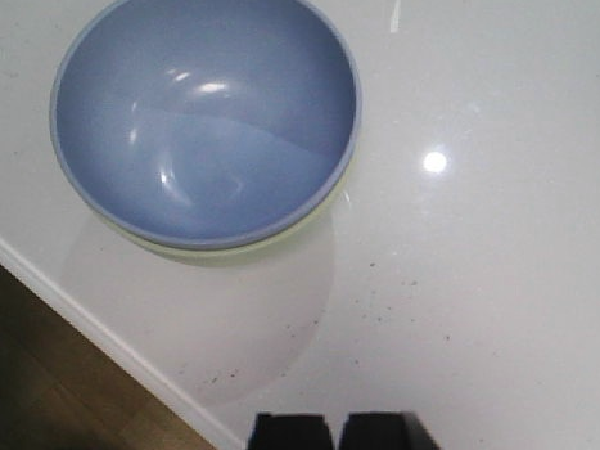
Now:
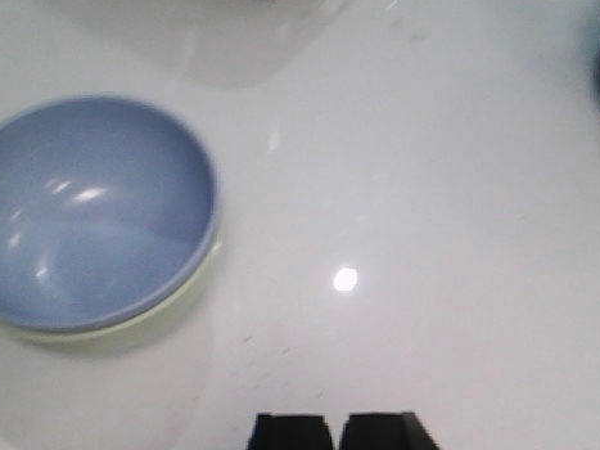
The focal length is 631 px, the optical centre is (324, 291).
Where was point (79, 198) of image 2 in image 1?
[201, 91]
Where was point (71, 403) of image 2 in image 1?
[188, 313]
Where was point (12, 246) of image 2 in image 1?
[130, 140]
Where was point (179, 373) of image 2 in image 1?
[298, 294]
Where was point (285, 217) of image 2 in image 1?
[423, 125]
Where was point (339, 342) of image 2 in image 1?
[473, 279]
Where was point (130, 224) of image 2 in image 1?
[254, 123]
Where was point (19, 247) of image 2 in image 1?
[140, 142]
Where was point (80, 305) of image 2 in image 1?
[200, 211]
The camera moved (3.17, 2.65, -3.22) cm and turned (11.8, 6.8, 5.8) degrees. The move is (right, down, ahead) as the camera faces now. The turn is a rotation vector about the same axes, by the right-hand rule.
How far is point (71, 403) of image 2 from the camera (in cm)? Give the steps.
In image 1: (188, 313)
Lens distortion: small
With the camera's turn undone = (188, 313) rotated by (-11.8, -6.8, -5.8) degrees = (111, 468)
Shift in y = 468 - 403 = 65 px
Pixels from centre = 468 - 291 = 177 px
Depth = (focal length * move down - pixels from centre * move ahead) / shift = (631 * 2.65 - 177 * (-3.22)) / 65 = (1672.15 - (-569.94)) / 65 = 2242.09 / 65 = 34.5 cm
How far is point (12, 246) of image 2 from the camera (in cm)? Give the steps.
In image 1: (130, 140)
Lens distortion: small
With the camera's turn undone = (130, 140) rotated by (-11.8, -6.8, -5.8) degrees = (42, 293)
Shift in y = 293 - 246 = 47 px
Pixels from centre = 293 - 291 = 2 px
Depth = (focal length * move down - pixels from centre * move ahead) / shift = (631 * 2.65 - 2 * (-3.22)) / 47 = (1672.15 - (-6.44)) / 47 = 1678.59 / 47 = 35.7 cm
